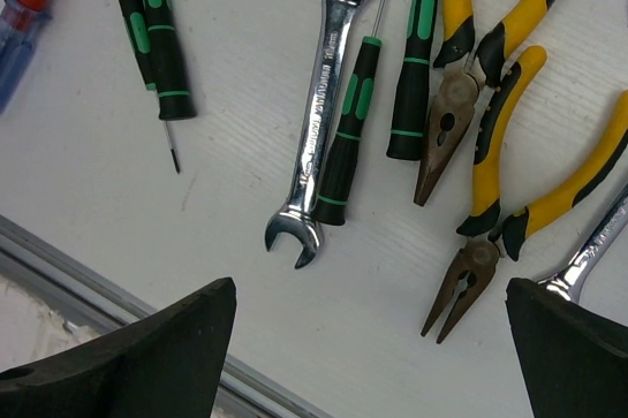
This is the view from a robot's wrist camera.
* **the shorter screwdriver at 337,182 left-right offset:** left 1.7 cm
* **axial distance tip to the shorter screwdriver at 337,182:** 9.3 cm
